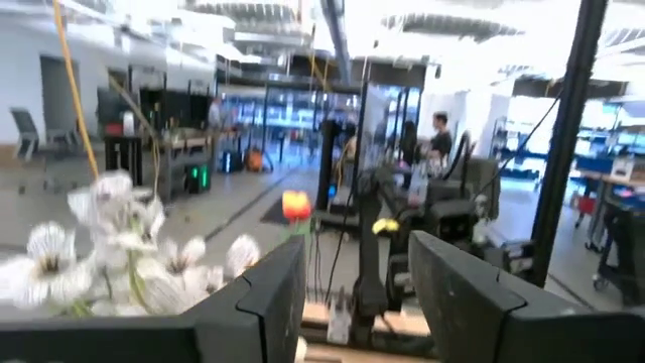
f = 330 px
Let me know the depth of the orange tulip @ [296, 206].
47.3 centimetres.
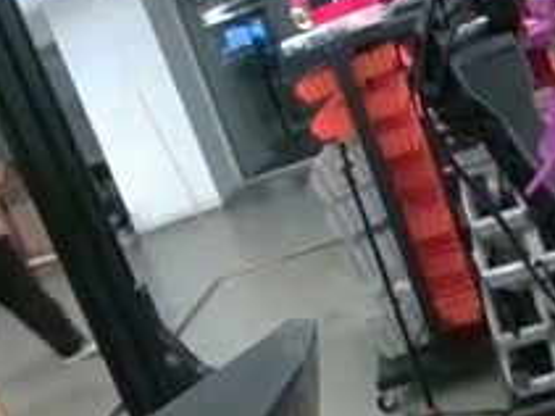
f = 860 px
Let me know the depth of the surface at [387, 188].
254.8 centimetres.
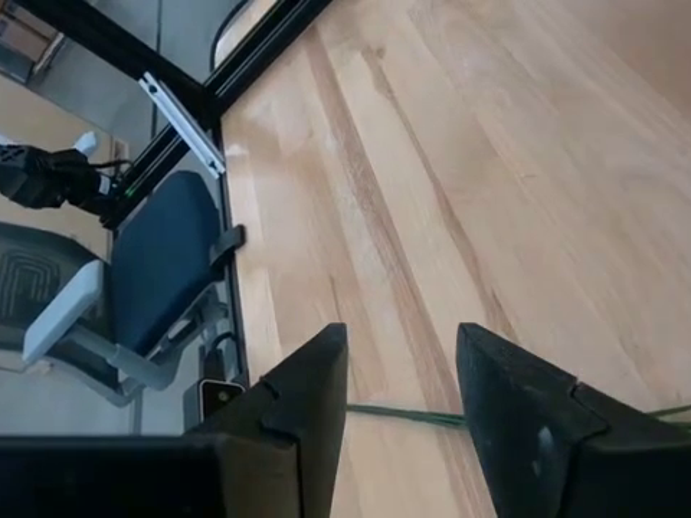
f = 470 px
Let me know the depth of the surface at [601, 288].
24.8 centimetres.
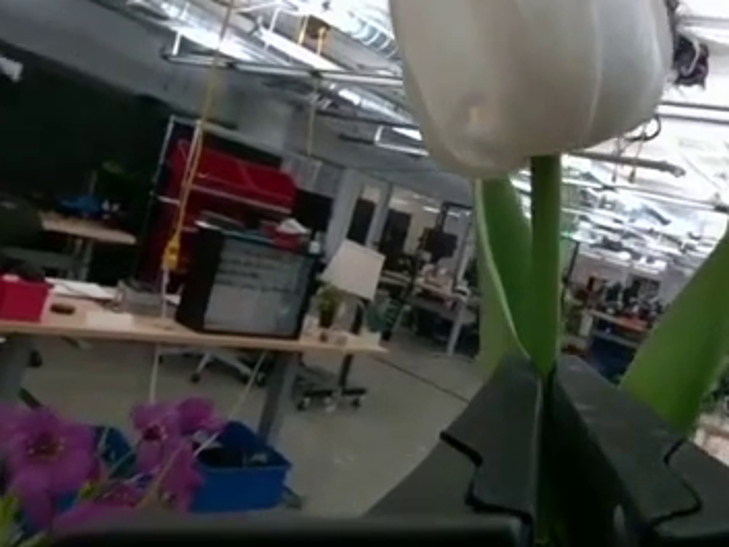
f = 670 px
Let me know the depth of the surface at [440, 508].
5.9 centimetres.
